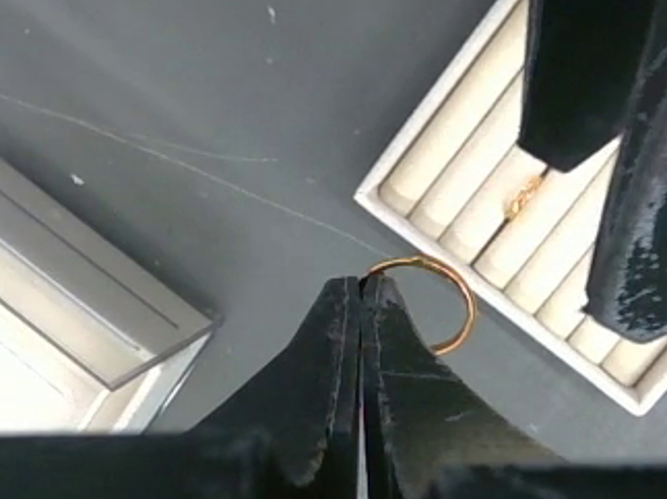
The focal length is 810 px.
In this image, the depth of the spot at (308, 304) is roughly 34.3 centimetres.
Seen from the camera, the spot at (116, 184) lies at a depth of 35.5 centimetres.
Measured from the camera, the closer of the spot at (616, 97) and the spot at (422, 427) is the spot at (422, 427).
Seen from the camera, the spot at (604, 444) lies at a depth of 32.4 centimetres.
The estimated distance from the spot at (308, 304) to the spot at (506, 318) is 8.2 centimetres.
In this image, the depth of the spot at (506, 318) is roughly 32.6 centimetres.
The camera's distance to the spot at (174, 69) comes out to 34.3 centimetres.
